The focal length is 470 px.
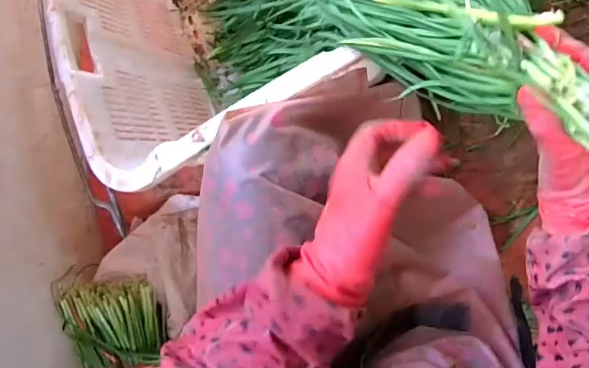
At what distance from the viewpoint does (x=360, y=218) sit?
0.31m

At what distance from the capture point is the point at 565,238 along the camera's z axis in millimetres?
307

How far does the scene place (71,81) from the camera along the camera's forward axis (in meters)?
0.56

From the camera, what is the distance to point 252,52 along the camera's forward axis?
0.81 m

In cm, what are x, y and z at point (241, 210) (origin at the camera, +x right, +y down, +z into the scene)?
(-4.8, 2.4, 42.3)

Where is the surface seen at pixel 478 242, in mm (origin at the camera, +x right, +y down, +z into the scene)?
(236, 81, 580)

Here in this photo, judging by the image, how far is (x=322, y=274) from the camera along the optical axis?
32.7 cm

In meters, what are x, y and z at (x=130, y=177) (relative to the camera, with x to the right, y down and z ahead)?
(-0.192, -0.002, 0.523)

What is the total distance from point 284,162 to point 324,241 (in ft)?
0.36

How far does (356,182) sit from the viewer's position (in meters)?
0.33

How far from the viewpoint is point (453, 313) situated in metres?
0.52

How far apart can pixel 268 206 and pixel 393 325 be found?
0.609 feet

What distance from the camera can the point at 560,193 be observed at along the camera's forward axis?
30.7cm

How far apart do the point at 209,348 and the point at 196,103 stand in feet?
1.84

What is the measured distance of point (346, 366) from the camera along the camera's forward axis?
448 millimetres
